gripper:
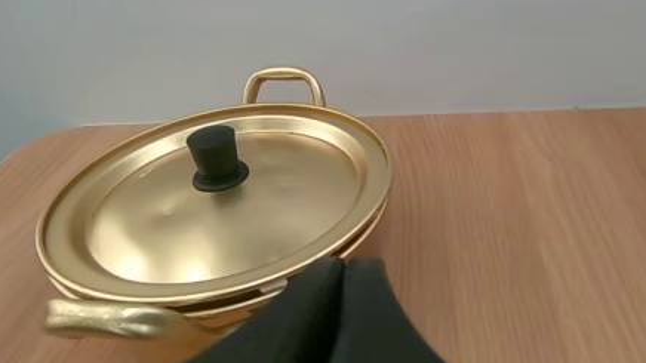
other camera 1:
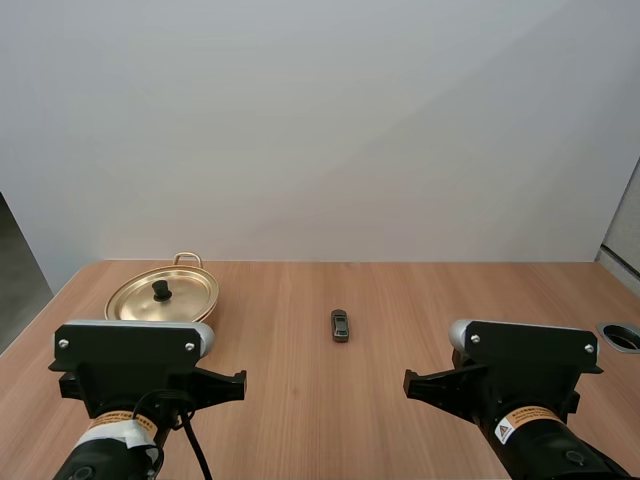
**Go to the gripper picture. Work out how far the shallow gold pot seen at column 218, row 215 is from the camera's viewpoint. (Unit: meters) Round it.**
0.26m.

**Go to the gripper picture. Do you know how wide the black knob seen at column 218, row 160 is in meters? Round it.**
0.02m.

